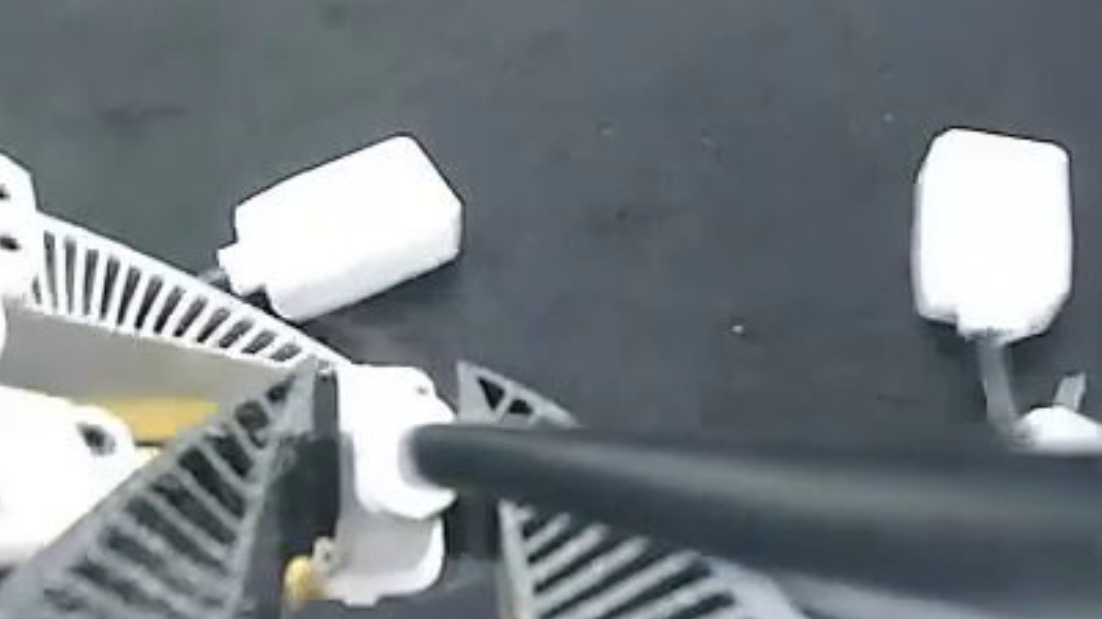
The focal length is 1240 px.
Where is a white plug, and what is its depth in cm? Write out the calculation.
Position in the image: (346, 231)
Edge pixels: (228, 281), (449, 185)
Apparent size = √((449 − 228)² + (281 − 185)²) = 241 px
Actual size ≈ 5.7 cm
Depth = focal length × actual size ÷ apparent size = 1240 × 5.7 ÷ 241 = 29.3 cm
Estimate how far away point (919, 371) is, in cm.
28.2
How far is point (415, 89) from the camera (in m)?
0.338
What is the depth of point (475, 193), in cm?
31.5
